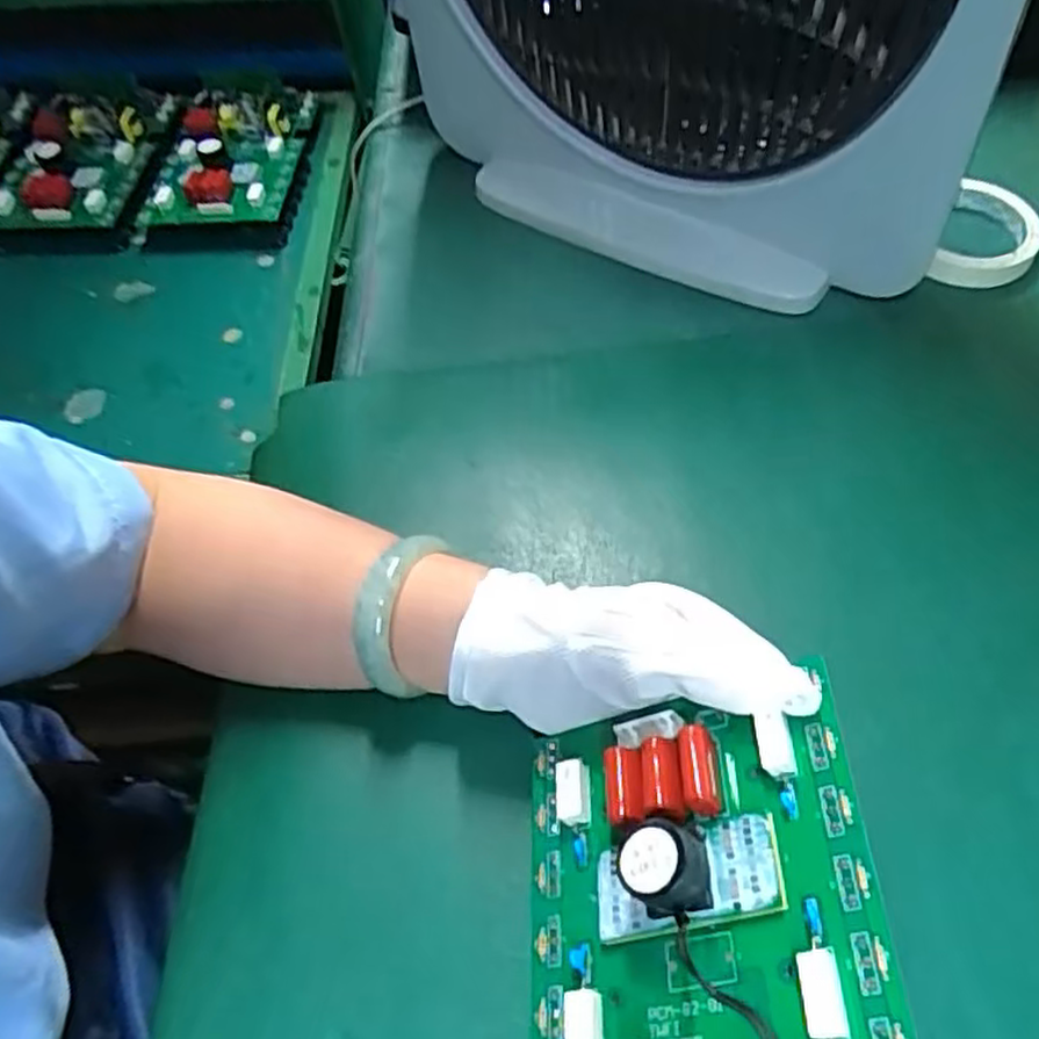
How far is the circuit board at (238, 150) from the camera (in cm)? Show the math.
Opposite edges: (138, 223), (316, 96)
Actual size ≈ 20.7 cm
Apparent size = √((316 - 138)² + (223 - 96)²) = 219 px
Focal length ≈ 820 px
Distance = focal length × actual size / apparent size = 820 × 20.7 / 219 = 77.5 cm
